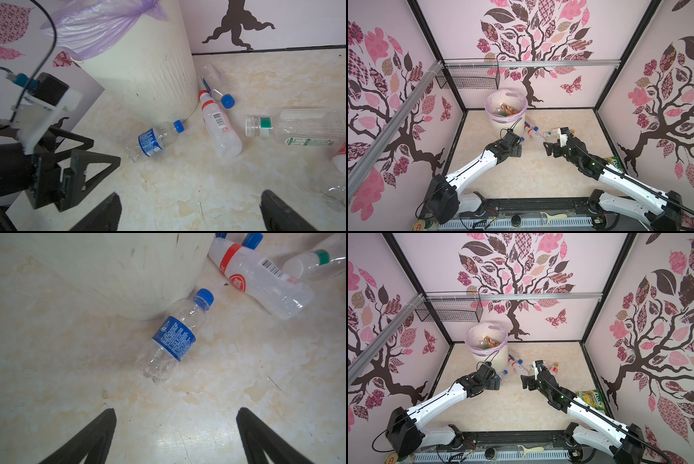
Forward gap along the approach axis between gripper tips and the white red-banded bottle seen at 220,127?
~20.5 cm

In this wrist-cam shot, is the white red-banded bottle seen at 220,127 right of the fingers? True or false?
True

